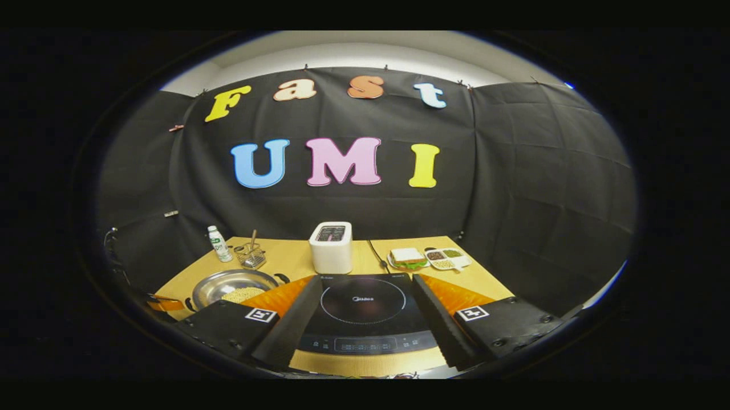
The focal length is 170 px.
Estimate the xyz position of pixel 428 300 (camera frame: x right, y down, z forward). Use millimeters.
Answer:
(42, 63, 98)

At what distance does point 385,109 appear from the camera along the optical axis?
67.0 centimetres

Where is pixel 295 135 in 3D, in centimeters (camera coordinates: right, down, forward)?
(-33.8, -45.6, 68.8)

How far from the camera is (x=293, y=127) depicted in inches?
26.34

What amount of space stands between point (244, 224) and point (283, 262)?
0.445 m

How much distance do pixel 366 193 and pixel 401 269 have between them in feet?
1.460

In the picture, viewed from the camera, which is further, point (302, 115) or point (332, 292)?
point (302, 115)

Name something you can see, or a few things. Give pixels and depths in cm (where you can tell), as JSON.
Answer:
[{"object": "sandwich plate", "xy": [408, 258], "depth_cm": 53.9}, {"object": "pot", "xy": [220, 285]}, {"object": "small dish", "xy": [447, 258], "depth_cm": 57.1}]

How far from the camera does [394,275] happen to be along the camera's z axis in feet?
1.509

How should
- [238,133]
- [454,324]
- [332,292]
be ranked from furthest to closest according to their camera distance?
1. [238,133]
2. [332,292]
3. [454,324]

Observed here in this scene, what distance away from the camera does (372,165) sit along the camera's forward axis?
30.43 inches

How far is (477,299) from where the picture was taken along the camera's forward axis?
8.1 centimetres

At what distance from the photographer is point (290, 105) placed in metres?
0.613

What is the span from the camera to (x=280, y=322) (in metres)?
0.065

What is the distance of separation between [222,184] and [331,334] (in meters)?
1.013

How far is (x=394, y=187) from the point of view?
2.692 feet

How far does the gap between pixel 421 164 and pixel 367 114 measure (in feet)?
1.279

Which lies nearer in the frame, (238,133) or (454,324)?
(454,324)
